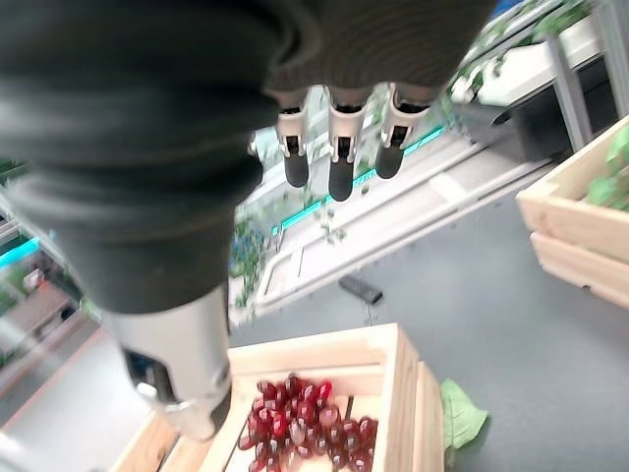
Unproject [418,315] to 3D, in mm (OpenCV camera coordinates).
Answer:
(209, 113, 549)

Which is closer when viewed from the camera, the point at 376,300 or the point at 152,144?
the point at 152,144

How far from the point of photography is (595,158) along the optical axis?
0.402 metres

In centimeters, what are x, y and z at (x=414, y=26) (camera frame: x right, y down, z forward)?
(2.3, -4.6, 6.4)

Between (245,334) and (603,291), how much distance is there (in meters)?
0.744

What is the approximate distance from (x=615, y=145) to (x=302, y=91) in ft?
1.604

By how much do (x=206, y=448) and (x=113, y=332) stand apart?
1.802 feet

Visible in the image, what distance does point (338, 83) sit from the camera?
78 mm

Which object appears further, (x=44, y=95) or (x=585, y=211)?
(x=585, y=211)

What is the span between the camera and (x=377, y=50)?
6.9cm

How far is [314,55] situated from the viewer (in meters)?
0.066

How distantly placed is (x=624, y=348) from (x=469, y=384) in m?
0.165

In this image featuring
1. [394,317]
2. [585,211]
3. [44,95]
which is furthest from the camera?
[394,317]

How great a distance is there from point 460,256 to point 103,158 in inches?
25.77

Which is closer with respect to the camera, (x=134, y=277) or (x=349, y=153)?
(x=134, y=277)

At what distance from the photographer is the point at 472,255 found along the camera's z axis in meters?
0.589

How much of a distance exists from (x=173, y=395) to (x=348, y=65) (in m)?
0.086

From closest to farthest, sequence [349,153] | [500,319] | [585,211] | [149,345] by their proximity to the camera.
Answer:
[149,345], [349,153], [585,211], [500,319]

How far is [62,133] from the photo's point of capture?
4.4 cm

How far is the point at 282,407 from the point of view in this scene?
44.0 cm

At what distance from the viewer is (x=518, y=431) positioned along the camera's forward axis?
0.331 meters

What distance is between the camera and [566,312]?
1.318 feet

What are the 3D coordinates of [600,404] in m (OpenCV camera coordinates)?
(0.301, 0.154, 0.306)
